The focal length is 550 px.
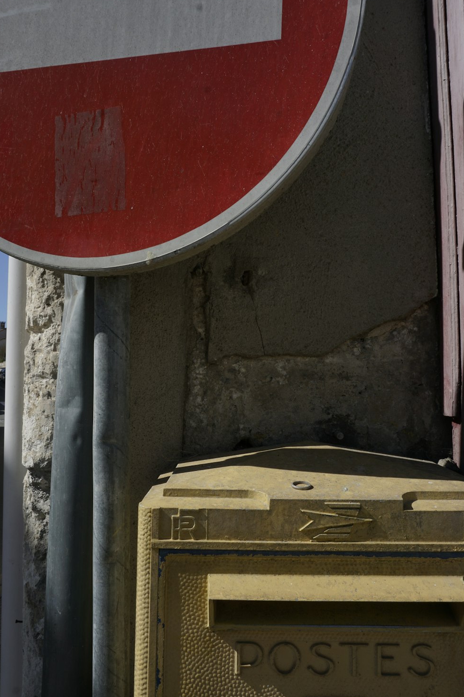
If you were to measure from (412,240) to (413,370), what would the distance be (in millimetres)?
302

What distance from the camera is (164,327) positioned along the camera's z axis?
126 cm

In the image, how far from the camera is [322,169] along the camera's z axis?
4.17 ft

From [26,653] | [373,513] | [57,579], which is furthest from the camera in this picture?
[26,653]

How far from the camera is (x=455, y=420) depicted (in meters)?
1.21

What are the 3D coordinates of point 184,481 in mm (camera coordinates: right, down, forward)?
(-85, 235, 971)

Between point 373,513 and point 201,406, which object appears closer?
point 373,513

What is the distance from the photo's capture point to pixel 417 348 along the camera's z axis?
1.26 m

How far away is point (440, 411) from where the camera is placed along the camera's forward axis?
125 centimetres

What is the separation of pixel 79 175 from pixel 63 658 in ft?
3.08

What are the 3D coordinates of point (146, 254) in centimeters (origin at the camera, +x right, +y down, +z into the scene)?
(-15, -16, 94)

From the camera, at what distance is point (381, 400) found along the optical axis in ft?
4.12

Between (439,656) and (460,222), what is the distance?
32.5 inches

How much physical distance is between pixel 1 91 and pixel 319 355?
83cm

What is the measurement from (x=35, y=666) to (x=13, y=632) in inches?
4.2

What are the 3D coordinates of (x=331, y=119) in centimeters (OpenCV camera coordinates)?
(17, -38, 91)

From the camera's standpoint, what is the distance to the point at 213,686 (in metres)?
0.89

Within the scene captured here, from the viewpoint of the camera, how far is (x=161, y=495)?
931 mm

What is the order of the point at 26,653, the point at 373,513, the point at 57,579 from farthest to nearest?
the point at 26,653 → the point at 57,579 → the point at 373,513

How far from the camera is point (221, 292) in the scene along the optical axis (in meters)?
1.28

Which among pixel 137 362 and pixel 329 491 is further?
pixel 137 362

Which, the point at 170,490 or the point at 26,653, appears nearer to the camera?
the point at 170,490

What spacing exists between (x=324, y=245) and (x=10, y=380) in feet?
2.88
